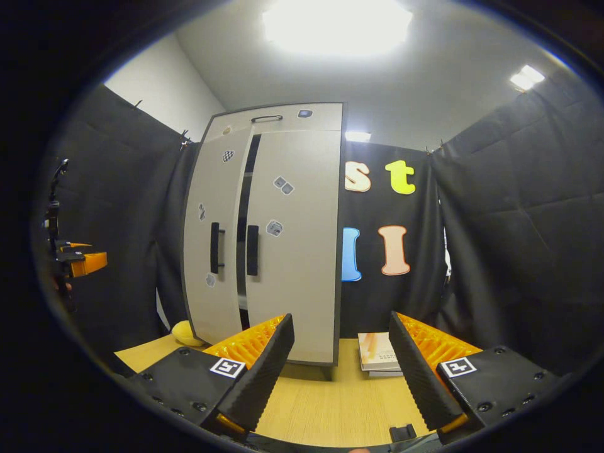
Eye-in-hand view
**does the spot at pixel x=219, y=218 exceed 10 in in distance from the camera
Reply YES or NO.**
YES

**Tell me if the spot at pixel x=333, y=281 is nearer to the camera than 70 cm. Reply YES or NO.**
YES

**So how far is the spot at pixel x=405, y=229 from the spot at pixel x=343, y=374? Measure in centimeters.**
94.5 cm

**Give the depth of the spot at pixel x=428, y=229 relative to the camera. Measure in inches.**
Somewhere near 41.0 in.

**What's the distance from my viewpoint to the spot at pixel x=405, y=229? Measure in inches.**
Depth: 42.2 in.

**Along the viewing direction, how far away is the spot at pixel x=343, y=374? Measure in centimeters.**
Its depth is about 55.2 cm.

